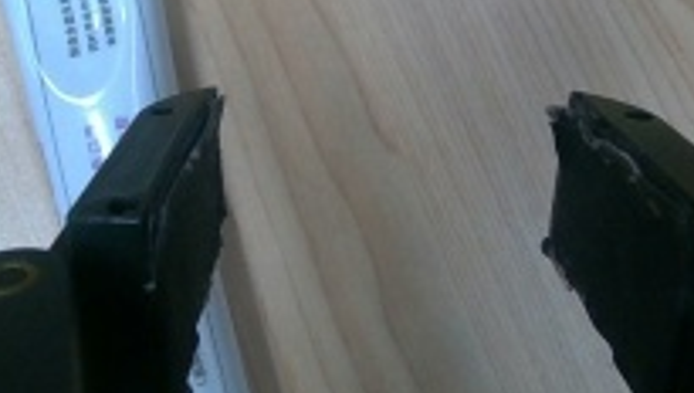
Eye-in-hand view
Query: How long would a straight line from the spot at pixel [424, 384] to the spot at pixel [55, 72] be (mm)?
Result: I get 114 mm.
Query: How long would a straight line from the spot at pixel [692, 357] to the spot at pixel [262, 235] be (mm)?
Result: I get 119 mm.
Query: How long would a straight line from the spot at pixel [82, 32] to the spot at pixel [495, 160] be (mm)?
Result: I get 104 mm.
